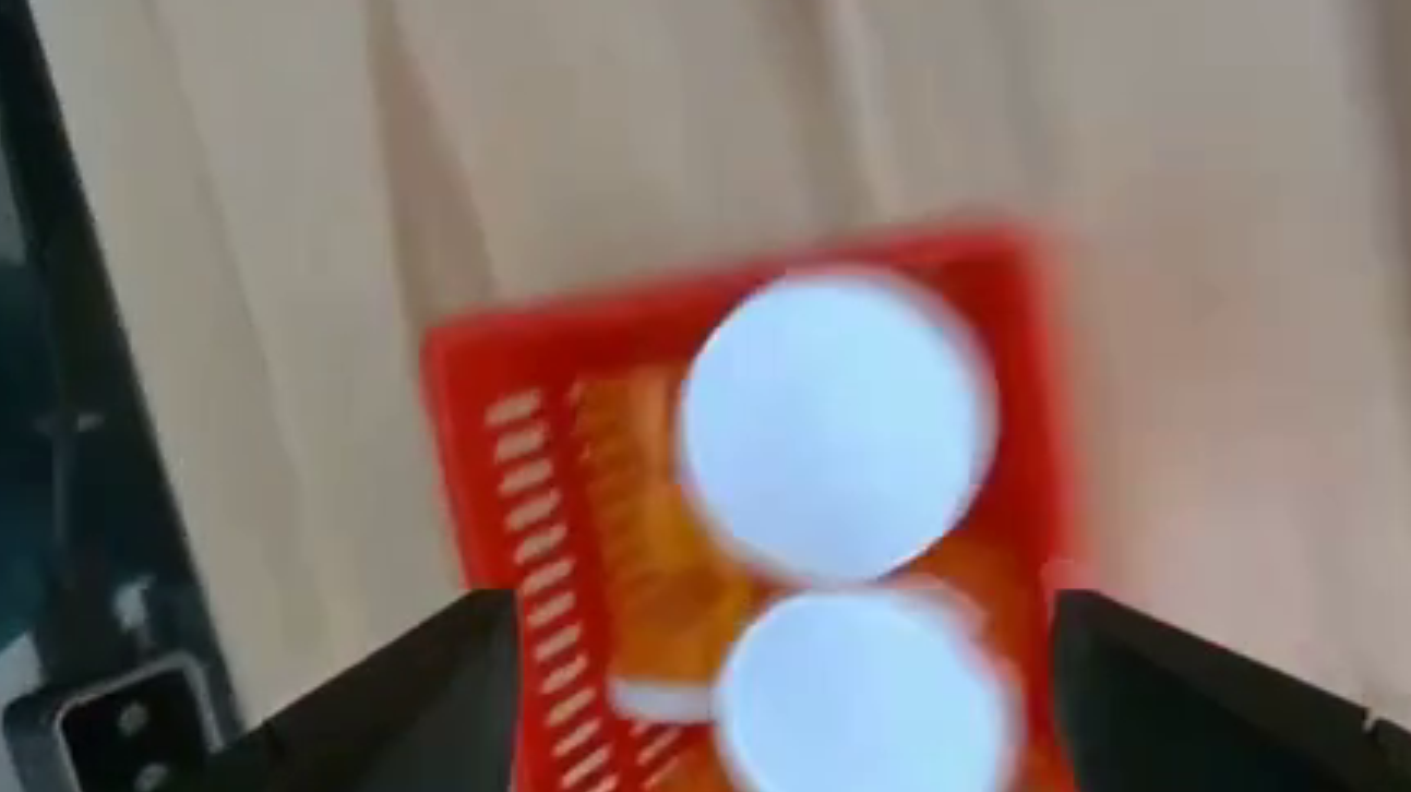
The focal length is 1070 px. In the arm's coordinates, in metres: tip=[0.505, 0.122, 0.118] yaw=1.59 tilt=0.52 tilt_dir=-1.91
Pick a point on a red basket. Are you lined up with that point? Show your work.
Red basket: pixel (509, 358)
Where the gripper would land: (924, 527)
Error right in the image ≈ -0.088 m
Error up in the image ≈ 0.018 m
Image right, in the arm's axes = (cos(yaw), sin(yaw)) = (cos(1.59), sin(1.59)) = (-0.019, 1.000)
Image up, in the arm's axes = (-sin(yaw), cos(yaw)) = (-1.000, -0.019)
Move = error right × image right + error up × image up = -0.088 × (-0.019, 1.000) + 0.018 × (-1.000, -0.019) = (-0.016, -0.088) m
New position = tip + move = (0.505, 0.122) + (-0.016, -0.088) = (0.489, 0.034) m
Distance to move = √((-0.016)² + (-0.088)²) = 0.089 m
Lined up (within 0.02 m)? 0.089 ≥ 0.02, so no
